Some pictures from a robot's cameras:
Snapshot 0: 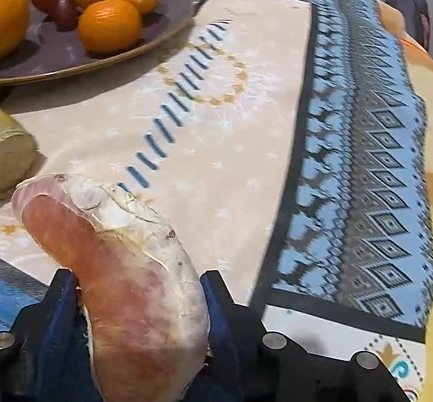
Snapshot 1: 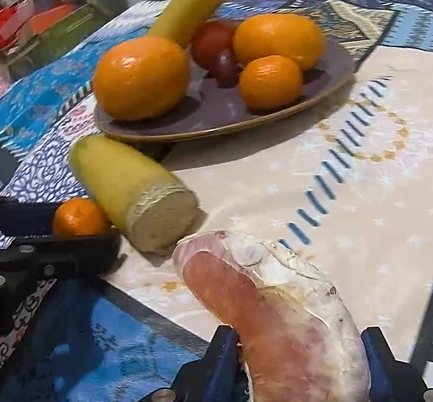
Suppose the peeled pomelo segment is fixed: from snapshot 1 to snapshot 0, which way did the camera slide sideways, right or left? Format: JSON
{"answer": "right"}

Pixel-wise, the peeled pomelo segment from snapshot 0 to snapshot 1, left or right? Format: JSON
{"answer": "right"}

